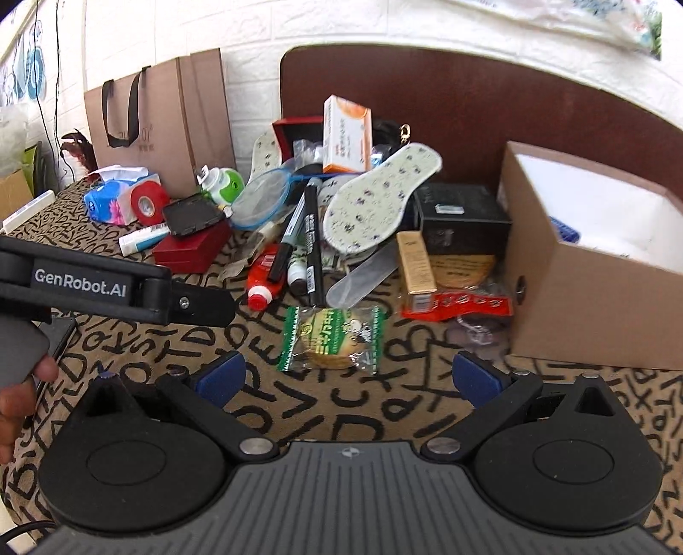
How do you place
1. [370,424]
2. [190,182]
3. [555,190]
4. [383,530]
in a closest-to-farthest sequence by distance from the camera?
1. [383,530]
2. [370,424]
3. [555,190]
4. [190,182]

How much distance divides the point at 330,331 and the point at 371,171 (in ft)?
0.702

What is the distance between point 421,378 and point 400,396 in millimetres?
24

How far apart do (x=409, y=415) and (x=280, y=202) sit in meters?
0.270

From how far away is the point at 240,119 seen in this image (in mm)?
519

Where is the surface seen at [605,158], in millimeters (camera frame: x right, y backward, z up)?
(391, -350, 183)

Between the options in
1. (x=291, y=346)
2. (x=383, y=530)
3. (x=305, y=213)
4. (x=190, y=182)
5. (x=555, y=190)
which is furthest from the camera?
(x=190, y=182)

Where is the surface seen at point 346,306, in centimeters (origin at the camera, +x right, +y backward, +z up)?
(-0.5, -28.8, -2.7)

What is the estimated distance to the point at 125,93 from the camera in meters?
0.395

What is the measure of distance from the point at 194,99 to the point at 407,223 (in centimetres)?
39.1

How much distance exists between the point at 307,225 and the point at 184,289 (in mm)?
206

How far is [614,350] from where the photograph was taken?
0.209m

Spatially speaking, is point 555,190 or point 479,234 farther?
point 555,190

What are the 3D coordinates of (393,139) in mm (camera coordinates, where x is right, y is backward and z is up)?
(61, -436, 201)

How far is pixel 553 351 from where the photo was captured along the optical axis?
23.2cm

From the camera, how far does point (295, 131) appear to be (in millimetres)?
447

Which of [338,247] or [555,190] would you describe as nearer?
[338,247]

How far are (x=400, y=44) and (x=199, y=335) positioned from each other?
1.508ft

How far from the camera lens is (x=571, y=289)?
19.0 cm

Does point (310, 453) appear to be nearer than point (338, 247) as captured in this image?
Yes

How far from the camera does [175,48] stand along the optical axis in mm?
448

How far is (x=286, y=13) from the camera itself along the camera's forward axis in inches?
15.13

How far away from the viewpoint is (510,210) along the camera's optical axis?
12.68 inches
